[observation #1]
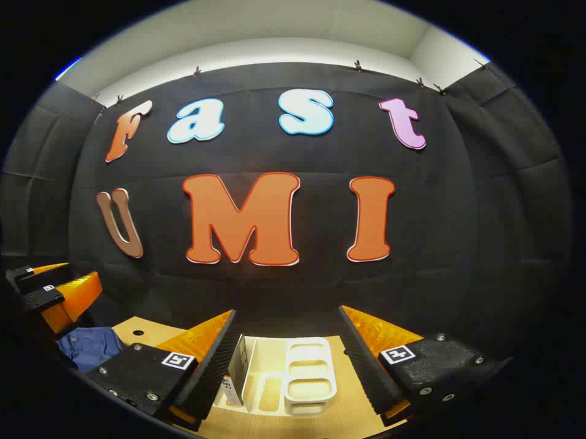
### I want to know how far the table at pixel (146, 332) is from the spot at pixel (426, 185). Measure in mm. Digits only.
1246

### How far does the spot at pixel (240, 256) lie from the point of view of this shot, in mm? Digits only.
555

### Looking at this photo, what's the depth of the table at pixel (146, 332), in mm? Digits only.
497

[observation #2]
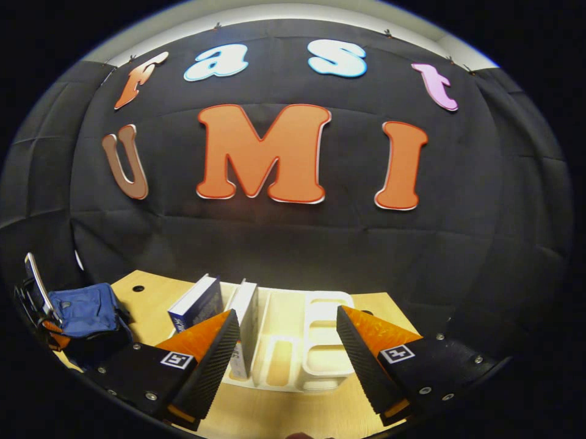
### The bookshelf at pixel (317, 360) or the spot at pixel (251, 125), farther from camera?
spot at pixel (251, 125)

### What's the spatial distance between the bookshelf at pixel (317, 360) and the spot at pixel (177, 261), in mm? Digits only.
592

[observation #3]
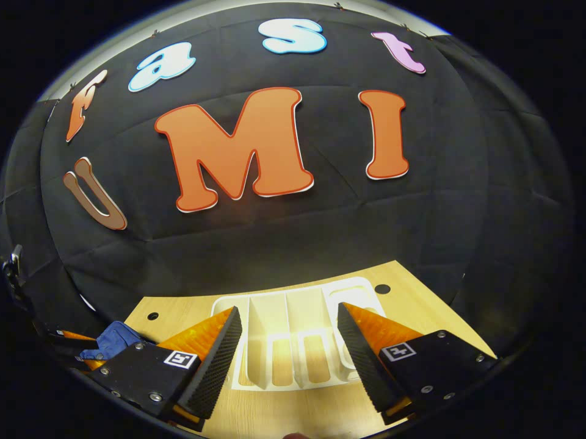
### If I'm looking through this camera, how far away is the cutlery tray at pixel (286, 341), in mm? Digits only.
404

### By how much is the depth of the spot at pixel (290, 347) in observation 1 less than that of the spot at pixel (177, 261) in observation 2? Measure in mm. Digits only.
238

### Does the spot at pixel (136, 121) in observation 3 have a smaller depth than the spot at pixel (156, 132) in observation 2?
Yes

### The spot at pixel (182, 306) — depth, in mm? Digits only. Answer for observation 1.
580

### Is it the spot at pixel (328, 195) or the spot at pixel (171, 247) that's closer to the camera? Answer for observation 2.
spot at pixel (328, 195)

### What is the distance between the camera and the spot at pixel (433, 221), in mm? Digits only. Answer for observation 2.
529

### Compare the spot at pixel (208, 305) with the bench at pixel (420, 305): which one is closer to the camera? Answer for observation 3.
bench at pixel (420, 305)

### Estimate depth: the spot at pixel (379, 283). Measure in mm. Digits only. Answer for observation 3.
596

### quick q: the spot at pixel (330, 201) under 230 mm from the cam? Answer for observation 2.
No

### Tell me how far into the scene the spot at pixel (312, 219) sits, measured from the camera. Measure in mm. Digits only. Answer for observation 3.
524

